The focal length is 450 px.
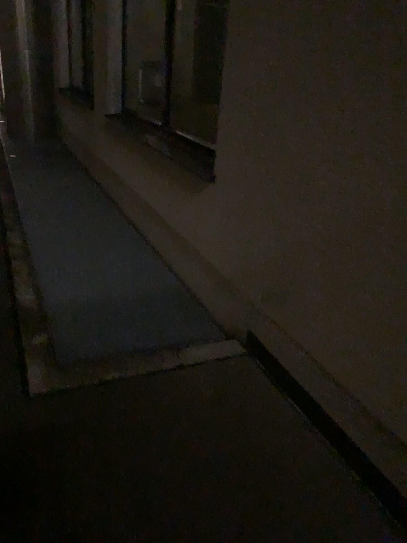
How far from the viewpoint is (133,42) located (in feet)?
15.4

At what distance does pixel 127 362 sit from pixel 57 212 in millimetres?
2437

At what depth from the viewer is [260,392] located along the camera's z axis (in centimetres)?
211

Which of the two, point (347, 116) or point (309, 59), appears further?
point (309, 59)

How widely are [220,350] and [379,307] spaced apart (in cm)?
106

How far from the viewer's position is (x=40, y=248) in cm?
346

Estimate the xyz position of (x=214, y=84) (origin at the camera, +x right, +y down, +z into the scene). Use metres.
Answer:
(0.09, -1.46, 3.62)

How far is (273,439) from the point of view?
6.08 ft

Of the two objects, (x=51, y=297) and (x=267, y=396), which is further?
(x=51, y=297)

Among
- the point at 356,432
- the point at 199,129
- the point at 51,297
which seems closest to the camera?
the point at 356,432

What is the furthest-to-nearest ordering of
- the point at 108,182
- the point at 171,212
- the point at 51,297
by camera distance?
the point at 108,182 → the point at 171,212 → the point at 51,297

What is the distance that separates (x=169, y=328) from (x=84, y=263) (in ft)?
3.45

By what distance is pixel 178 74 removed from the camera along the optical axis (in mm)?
3828

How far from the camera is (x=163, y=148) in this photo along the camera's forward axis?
10.9 feet

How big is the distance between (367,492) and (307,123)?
55.2 inches

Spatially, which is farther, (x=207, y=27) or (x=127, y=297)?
(x=207, y=27)

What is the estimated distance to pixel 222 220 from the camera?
8.38 feet

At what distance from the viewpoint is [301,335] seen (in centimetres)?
198

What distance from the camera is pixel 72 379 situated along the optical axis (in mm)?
2088

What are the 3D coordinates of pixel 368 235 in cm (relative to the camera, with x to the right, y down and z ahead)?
(57, -10, 153)

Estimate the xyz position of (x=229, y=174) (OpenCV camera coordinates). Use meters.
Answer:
(0.14, -0.50, 2.43)

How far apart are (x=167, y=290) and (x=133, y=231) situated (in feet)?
3.89

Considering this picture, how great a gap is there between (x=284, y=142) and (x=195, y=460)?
4.42 feet
